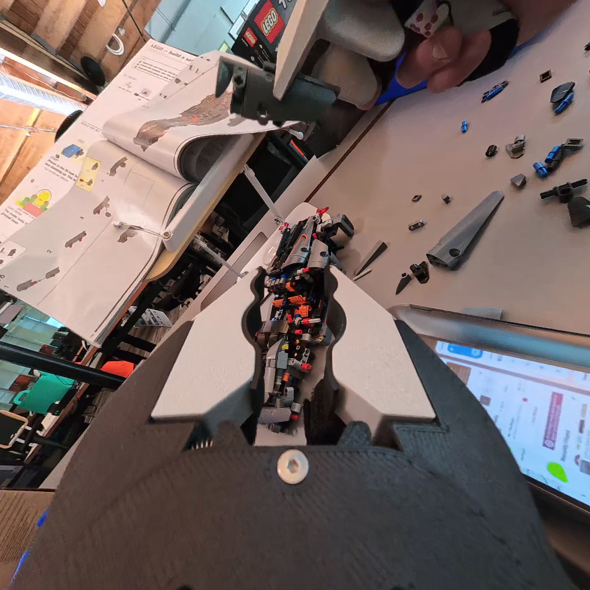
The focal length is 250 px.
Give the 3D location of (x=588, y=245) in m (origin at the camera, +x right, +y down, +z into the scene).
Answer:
(0.191, -0.032, 0.161)

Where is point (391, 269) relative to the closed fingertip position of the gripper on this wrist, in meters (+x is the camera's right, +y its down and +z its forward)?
(0.104, -0.013, 0.115)

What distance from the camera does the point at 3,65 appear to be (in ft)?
9.243

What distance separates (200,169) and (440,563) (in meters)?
0.409

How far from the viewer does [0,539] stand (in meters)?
0.485

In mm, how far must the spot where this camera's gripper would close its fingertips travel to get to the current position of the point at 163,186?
294

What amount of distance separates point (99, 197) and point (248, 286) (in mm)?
398

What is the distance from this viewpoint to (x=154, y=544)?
4.0 cm

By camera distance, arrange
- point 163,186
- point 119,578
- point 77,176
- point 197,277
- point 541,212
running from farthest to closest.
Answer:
point 197,277
point 77,176
point 163,186
point 541,212
point 119,578

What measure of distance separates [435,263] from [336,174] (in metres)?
0.336

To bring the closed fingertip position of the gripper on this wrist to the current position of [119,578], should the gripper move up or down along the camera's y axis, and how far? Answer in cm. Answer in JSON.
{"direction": "down", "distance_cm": 5.8}

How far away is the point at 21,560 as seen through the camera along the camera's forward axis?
17.69 inches

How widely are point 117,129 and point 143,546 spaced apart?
486mm

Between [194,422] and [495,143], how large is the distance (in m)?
0.356

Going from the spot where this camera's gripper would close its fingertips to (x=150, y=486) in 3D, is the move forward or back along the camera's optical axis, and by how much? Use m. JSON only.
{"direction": "back", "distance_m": 0.105}

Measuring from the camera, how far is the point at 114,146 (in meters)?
0.378

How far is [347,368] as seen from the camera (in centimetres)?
7.4

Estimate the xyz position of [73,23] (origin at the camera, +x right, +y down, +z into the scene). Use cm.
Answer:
(-332.9, -408.3, 372.7)

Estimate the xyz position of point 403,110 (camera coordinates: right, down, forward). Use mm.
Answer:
(188, -318, 427)

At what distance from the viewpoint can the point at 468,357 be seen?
0.531 feet

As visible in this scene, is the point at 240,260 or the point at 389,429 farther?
the point at 240,260

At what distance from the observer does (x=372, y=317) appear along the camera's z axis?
0.094m

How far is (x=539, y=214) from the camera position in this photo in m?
0.192

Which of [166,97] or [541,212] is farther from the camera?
[166,97]

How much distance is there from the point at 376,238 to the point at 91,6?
269.61 inches

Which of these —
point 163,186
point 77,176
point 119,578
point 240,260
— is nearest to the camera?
point 119,578
